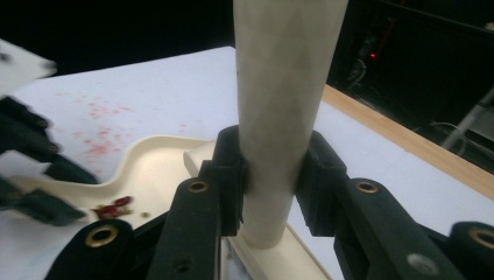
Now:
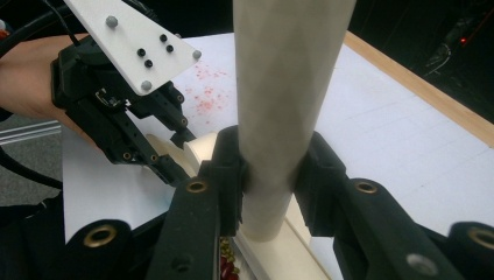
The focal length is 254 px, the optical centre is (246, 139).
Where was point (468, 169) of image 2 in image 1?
[392, 177]
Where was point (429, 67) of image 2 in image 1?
[350, 80]
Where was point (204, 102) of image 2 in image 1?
[97, 145]
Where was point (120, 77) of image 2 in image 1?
out of view
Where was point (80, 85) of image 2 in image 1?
out of view
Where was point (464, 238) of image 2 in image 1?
on the gripper
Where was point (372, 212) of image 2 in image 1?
on the gripper
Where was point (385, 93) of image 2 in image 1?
hidden
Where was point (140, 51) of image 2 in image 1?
out of view
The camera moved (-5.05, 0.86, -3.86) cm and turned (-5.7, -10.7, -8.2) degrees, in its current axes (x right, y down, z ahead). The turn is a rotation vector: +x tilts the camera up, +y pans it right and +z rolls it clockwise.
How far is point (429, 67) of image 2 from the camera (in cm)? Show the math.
Same point in image 1: (350, 80)
Lens distortion: small
Corrected for the turn = (350, 80) rotated by (5.7, 10.7, 8.2) degrees = (425, 66)
Disparity in x = 425 - 429 = -4 px, too small to triangulate
Depth by eye ≈ 154.3 cm
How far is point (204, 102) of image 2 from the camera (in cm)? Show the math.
Same point in image 1: (97, 145)
Lens distortion: small
Corrected for the turn = (97, 145) rotated by (5.7, 10.7, 8.2) degrees = (157, 104)
Disparity in x = 157 - 204 = -47 px
Pixels from centre = 157 - 246 = -89 px
Depth = (focal length * move right - pixels from centre * move ahead) / disparity = (254 * (-5.05) - (-89) * (-3.86)) / (-47) = (-1282.7 - 343.54) / (-47) = -1626.24 / (-47) = 34.6 cm
